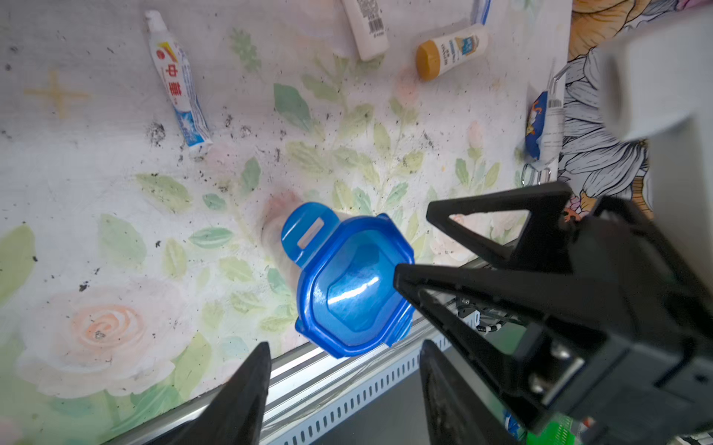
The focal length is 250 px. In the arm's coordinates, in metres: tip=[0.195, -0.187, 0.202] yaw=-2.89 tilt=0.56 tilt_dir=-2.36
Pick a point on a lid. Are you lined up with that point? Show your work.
Lid: pixel (355, 314)
Going straight down, the gripper lands at: (303, 292)
Error right in the picture ~ 0.033 m
Error up in the picture ~ -0.021 m
Picture right, in the arm's axes = (cos(yaw), sin(yaw)) = (cos(-2.89), sin(-2.89)) = (-0.969, -0.249)
Picture up, in the arm's axes = (-sin(yaw), cos(yaw)) = (0.249, -0.969)
Move = error right * picture right + error up * picture up = 0.033 * (-0.969, -0.249) + (-0.021) * (0.249, -0.969) = (-0.037, 0.012) m
Goal = tip + move = (0.195, -0.187) + (-0.037, 0.012) = (0.158, -0.175) m
Length of the move = sqrt((-0.037)**2 + 0.012**2) = 0.039 m
Lined up (within 0.02 m)? 0.039 >= 0.02, so no
